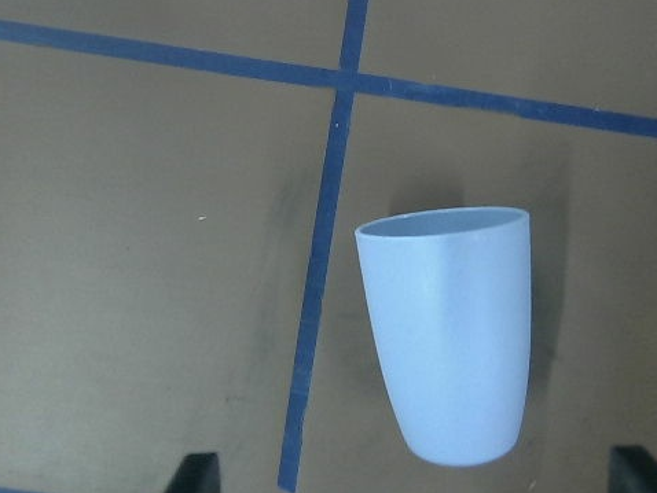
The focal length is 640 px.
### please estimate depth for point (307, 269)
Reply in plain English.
Looks like 333 mm.

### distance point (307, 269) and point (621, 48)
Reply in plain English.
Close to 200 mm.

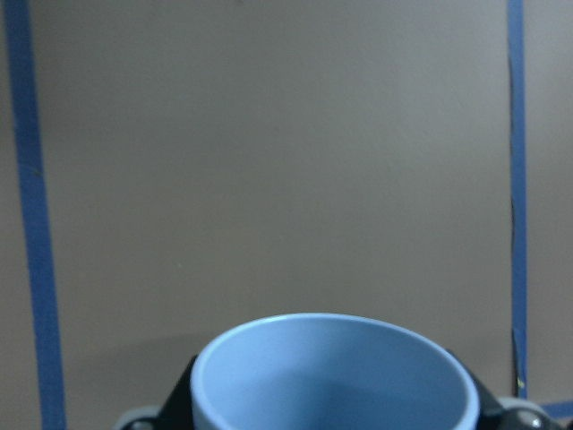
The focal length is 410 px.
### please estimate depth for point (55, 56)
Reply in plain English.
Looks like 172 mm.

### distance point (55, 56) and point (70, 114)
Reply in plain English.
Close to 24 mm.

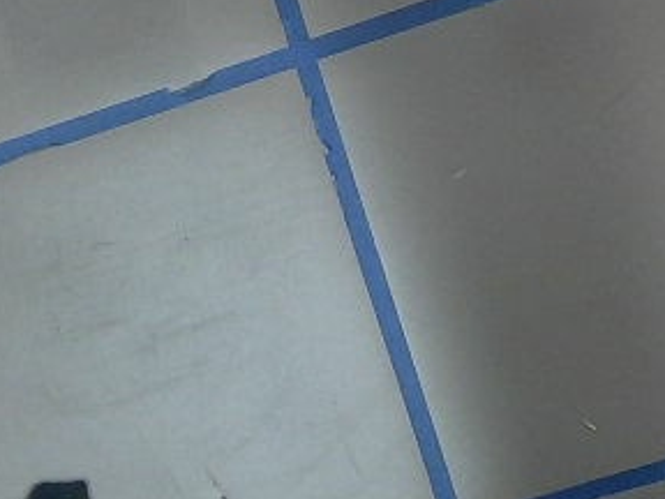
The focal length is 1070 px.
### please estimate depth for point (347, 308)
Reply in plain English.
Looks like 498 mm.

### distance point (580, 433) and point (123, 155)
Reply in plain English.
Close to 249 mm.

